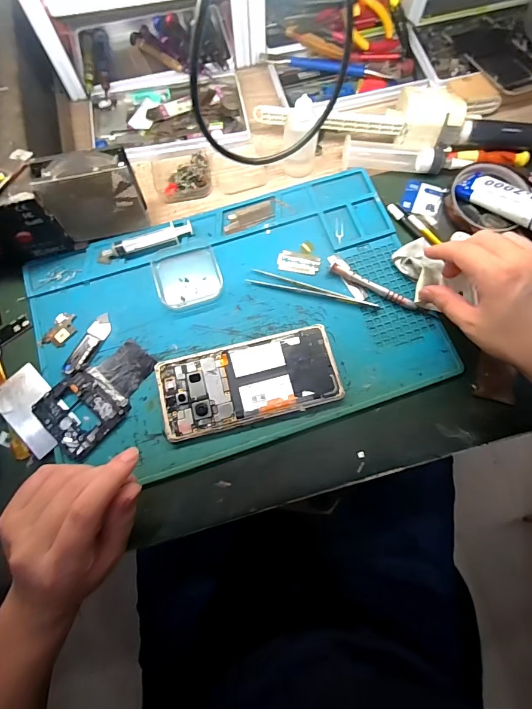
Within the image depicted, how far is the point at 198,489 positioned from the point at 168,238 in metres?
0.247

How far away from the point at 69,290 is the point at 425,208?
0.383 m

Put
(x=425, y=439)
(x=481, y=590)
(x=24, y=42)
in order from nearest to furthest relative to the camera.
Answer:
(x=425, y=439) < (x=24, y=42) < (x=481, y=590)

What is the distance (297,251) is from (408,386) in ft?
0.571

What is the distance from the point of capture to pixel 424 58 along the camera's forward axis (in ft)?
1.477

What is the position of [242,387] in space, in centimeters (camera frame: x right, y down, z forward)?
(-2.1, 3.0, 34.0)

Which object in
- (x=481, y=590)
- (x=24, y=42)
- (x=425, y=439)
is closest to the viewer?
(x=425, y=439)

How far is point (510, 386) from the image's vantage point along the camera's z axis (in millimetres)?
350

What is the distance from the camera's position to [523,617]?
0.985 m

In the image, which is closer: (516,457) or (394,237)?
(394,237)

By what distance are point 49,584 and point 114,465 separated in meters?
0.076

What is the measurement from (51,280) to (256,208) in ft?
0.735

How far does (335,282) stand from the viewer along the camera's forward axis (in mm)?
377

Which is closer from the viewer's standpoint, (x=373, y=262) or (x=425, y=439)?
(x=425, y=439)

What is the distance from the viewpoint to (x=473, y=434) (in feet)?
1.100

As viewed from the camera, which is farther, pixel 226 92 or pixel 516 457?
pixel 516 457

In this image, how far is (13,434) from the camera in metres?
0.337

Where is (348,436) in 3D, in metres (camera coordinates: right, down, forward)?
(0.075, 0.074, 0.339)

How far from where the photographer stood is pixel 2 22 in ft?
1.140

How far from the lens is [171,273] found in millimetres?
378

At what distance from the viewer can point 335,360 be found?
0.353 metres

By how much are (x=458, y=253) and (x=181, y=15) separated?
1.533 ft

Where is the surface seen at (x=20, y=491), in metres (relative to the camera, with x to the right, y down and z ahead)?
(-0.172, 0.096, 0.261)
